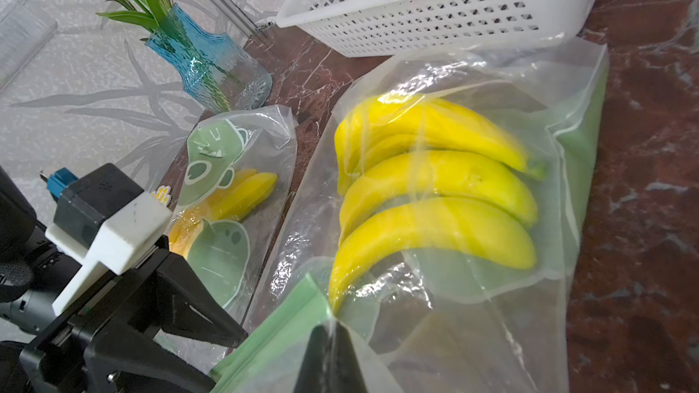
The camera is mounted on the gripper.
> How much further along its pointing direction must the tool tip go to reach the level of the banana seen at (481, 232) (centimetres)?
8.3
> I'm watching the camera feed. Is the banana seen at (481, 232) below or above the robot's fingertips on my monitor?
above
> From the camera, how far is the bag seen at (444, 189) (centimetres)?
20.4
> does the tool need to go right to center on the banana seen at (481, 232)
yes
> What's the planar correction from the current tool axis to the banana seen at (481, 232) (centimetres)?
8.8 to the right, 2.8 down
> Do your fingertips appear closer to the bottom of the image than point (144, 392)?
no
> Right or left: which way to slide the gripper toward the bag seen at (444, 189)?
right
